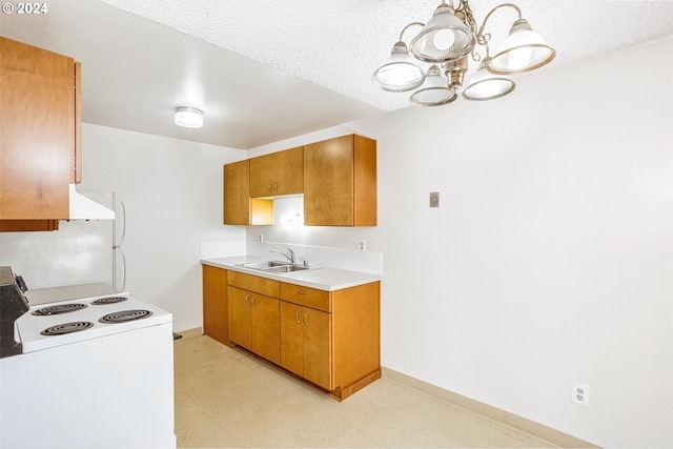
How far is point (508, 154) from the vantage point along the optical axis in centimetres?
224

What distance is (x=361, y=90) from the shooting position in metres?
2.42

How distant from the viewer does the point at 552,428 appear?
2.06 metres

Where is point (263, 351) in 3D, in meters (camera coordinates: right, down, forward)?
(-0.69, 1.20, 3.14)

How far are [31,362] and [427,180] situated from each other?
8.47ft

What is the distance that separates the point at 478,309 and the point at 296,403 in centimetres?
154

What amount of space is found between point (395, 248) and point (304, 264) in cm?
116

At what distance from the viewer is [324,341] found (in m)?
2.56

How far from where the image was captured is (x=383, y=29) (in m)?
1.64

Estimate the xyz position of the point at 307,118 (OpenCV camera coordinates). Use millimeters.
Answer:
(-267, -980, 3074)

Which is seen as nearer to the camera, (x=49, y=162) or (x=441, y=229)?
(x=49, y=162)

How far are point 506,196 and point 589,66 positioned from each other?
0.85 m

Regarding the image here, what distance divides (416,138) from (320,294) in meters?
1.49

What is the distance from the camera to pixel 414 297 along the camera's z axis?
2.76 meters

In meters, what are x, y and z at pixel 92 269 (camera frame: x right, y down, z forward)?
(-2.40, 0.44, 3.28)

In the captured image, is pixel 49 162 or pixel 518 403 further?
pixel 518 403

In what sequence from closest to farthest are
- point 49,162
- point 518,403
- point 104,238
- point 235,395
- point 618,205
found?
point 49,162, point 618,205, point 518,403, point 235,395, point 104,238

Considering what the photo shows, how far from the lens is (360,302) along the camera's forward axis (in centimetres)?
279

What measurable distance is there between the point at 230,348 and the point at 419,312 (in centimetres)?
213

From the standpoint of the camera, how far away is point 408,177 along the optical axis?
9.17 ft

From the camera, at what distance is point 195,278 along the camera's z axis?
404 centimetres

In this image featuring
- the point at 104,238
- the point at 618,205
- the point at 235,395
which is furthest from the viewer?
the point at 104,238
